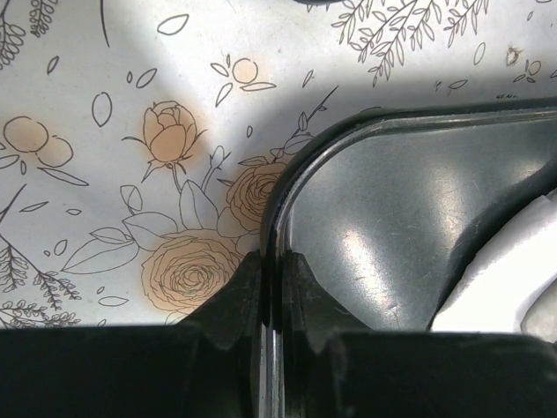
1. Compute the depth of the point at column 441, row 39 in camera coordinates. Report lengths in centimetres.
12.8
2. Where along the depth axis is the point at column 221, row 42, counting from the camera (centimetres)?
10.8
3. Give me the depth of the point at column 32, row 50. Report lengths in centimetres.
9.6
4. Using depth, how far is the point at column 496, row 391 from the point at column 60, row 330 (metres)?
0.038
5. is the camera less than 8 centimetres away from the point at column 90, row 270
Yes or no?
No.
